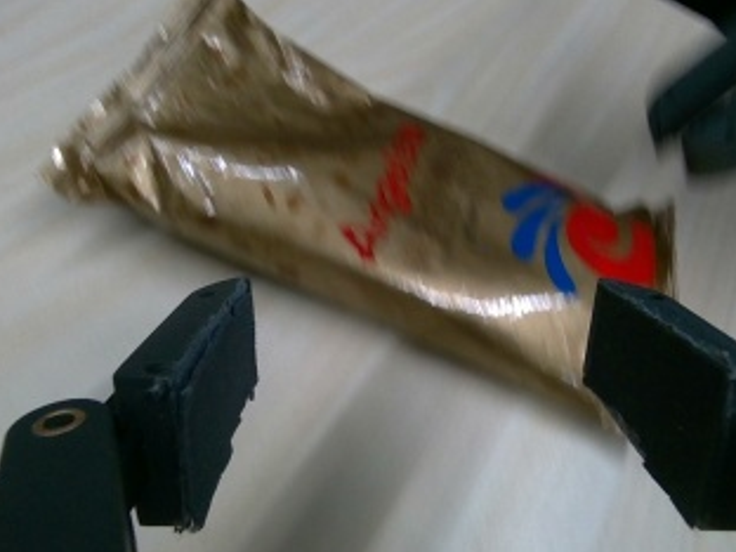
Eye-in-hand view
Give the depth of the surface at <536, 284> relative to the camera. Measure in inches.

6.0 in or so.

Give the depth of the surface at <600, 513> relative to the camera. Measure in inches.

5.7 in or so.

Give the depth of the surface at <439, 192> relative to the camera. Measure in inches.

6.4 in or so.

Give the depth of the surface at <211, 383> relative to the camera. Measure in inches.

2.9 in or so.

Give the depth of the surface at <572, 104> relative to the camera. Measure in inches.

9.8 in or so.

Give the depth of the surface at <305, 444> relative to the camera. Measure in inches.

5.4 in or so.

